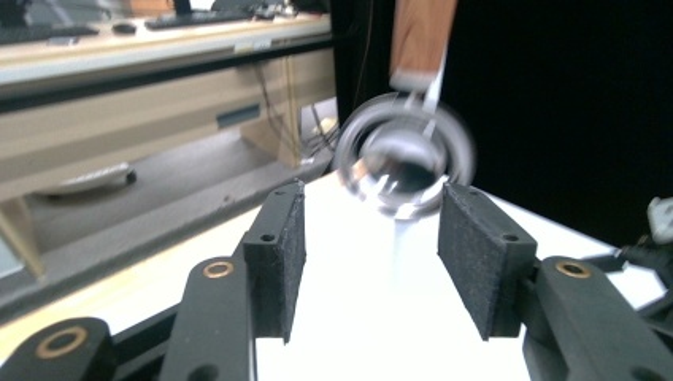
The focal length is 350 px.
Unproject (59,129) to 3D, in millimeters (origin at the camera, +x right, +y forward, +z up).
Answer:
(-954, 1175, 211)

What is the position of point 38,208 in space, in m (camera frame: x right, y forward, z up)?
(-1.441, 1.653, -0.087)

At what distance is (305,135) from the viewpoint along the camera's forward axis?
6.856ft

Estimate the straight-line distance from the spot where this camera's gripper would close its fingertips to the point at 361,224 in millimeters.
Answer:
417

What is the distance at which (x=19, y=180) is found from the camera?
116.6cm

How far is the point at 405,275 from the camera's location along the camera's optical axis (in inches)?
17.14

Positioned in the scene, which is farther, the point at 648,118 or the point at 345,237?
the point at 648,118

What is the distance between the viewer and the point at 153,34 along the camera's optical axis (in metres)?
1.327

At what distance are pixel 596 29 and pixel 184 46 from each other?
4.251 ft

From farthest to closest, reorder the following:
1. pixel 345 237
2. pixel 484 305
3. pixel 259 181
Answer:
pixel 259 181, pixel 345 237, pixel 484 305

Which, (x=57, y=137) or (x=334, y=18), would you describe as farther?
(x=334, y=18)

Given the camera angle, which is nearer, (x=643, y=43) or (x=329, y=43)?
(x=643, y=43)

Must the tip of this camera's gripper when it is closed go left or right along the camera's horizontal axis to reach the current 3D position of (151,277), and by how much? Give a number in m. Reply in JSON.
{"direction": "left", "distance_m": 0.258}

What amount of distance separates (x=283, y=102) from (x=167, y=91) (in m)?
0.541

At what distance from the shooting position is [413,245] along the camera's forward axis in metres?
0.482

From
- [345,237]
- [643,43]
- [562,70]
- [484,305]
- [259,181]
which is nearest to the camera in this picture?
[484,305]

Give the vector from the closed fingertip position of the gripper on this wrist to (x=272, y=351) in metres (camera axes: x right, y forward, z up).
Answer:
(-0.076, 0.241, -0.158)

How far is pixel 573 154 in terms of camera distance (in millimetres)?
1025

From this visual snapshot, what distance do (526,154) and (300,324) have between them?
3.396ft

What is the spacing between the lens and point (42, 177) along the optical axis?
1201 mm

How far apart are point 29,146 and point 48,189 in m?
0.634

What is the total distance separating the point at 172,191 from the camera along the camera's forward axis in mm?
1759

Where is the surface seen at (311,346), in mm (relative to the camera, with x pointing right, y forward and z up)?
(-26, 354, -161)

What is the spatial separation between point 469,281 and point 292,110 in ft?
5.737

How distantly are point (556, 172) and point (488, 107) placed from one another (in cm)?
30.1

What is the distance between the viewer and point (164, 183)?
1824 millimetres

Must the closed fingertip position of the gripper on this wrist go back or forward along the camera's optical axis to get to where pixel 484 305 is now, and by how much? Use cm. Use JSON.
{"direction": "back", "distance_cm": 3.4}
